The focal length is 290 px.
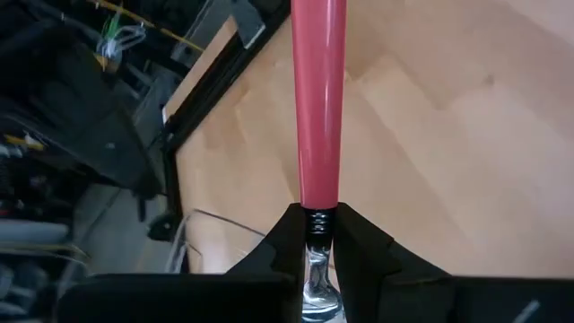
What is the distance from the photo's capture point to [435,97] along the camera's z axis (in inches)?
10.74

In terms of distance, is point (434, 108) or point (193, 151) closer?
point (434, 108)

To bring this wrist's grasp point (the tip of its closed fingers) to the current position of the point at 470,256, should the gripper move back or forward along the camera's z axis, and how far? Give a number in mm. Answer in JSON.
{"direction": "forward", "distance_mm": 113}

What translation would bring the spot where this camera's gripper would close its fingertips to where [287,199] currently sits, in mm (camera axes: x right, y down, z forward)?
(-13, 26, 260)

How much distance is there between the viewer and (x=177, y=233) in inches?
20.22

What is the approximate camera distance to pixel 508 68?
0.237m

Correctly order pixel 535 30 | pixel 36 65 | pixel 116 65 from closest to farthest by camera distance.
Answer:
pixel 36 65
pixel 535 30
pixel 116 65

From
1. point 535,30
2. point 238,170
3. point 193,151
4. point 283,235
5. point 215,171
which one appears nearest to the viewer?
point 283,235

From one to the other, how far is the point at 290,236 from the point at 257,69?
0.450 meters

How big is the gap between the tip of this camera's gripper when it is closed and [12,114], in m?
0.140

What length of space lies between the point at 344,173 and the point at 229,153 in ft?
0.751

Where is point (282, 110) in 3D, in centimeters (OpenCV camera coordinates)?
(-1.0, -7.6, 41.7)

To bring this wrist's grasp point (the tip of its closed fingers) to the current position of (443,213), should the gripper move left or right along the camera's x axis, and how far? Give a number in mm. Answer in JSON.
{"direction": "right", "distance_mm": 120}

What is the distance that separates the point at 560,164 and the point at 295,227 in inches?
8.76

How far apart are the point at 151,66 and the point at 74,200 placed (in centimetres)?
302.8

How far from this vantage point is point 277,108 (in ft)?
1.399

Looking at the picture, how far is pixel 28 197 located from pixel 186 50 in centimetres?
181.3

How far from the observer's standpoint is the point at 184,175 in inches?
22.42

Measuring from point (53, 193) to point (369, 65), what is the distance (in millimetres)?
2502

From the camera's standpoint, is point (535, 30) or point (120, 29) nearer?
point (535, 30)

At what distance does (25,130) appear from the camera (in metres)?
0.138

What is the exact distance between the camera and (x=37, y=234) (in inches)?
149.42

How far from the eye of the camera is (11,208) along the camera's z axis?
200.5 centimetres

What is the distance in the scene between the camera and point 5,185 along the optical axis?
1848mm

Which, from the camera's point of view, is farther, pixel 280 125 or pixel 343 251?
pixel 280 125

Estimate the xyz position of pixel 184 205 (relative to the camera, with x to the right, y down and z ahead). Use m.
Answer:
(-0.196, 0.078, 0.539)

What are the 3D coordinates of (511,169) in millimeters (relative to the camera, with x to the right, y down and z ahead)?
(169, 4, 219)
